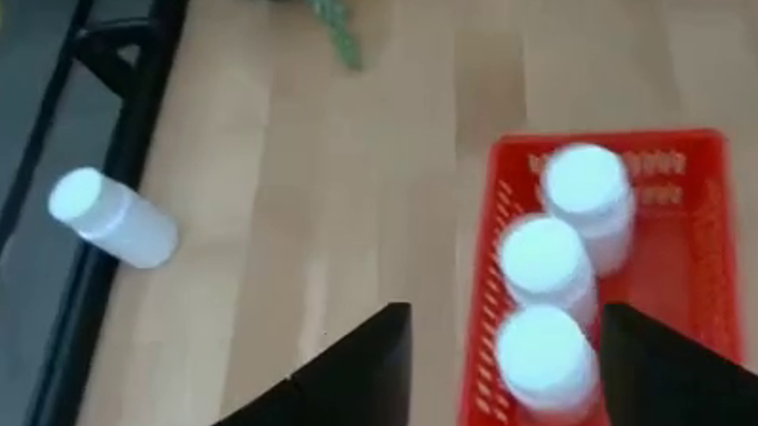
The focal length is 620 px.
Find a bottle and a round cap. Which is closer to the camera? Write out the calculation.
Bottle: at (95, 204), depth ≈ 36.5 cm
Round cap: at (544, 255), depth ≈ 26.2 cm
Comparison: 26.2 < 36.5
Closer to the camera: round cap
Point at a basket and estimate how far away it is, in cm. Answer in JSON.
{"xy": [673, 280], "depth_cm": 32.6}
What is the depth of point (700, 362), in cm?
8.0
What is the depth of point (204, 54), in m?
0.50
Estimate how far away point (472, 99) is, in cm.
41.1
